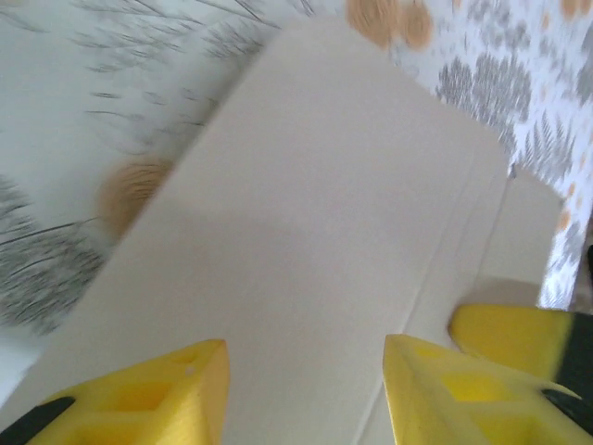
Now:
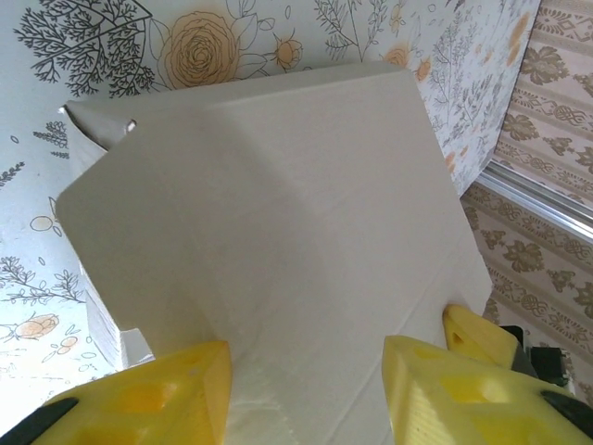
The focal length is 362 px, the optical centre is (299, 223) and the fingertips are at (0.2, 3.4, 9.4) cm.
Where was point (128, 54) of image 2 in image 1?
[88, 262]
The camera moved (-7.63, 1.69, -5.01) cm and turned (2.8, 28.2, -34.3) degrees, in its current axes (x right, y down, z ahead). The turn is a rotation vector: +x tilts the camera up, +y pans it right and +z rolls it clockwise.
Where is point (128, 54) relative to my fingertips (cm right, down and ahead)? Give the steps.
In image 1: (88, 262)
Lens distortion: small
Corrected for the turn = (88, 262) rotated by (-2.8, -28.2, 34.3) degrees = (-251, 29)
Disparity in x = -251 - 128 = -379 px
Pixels from centre = -251 - 299 = -550 px
Depth = (focal length * move right - pixels from centre * move ahead) / disparity = (362 * (-7.63) - (-550) * (-5.01)) / (-379) = (-2762.06 - 2755.5) / (-379) = -5517.56 / (-379) = 14.6 cm
Right of the camera = (x - centre x) * depth / focal length = (128 - 299) * 14.6 / 362 = -6.9 cm
Down from the camera = (y - centre y) * depth / focal length = (54 - 223) * 14.6 / 362 = -6.8 cm
Offset = (right, down, depth) - fingertips = (-6.9, -6.8, 14.6) - (0.2, 3.4, 9.4) = (-7.1, -10.2, 5.2) cm
Is that point where the fingertips would close? no
